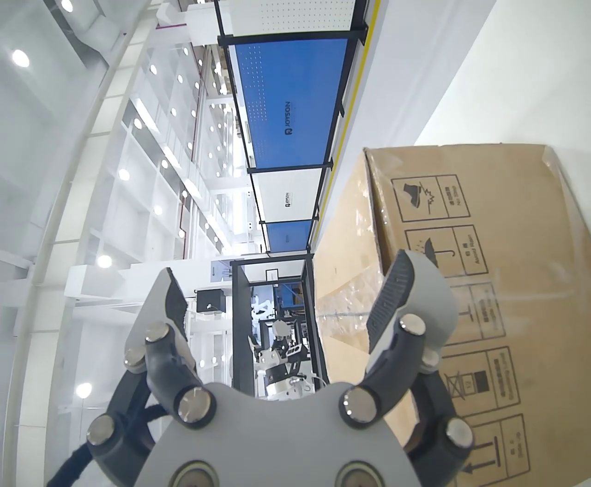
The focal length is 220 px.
i need the depth for the spot at pixel (84, 217)
Roughly is fine. Tell me briefly. -> It's about 108 in away.
Order the spot at pixel (442, 386) and the spot at pixel (481, 386) by distance to the camera: which is closest? Tell me briefly. -> The spot at pixel (442, 386) sits closer.
Could you figure out which of the spot at pixel (84, 199) and the spot at pixel (364, 261) is farther away? Tell me briefly. -> Farther: the spot at pixel (84, 199)
What's farther from the viewpoint: the spot at pixel (209, 86) or the spot at pixel (499, 460)? Tell me briefly. -> The more distant is the spot at pixel (209, 86).
In the actual world, the spot at pixel (209, 86) is how far from the spot at pixel (442, 386)? Roughly is fine. Tell me briefly. -> Somewhere around 306 in.
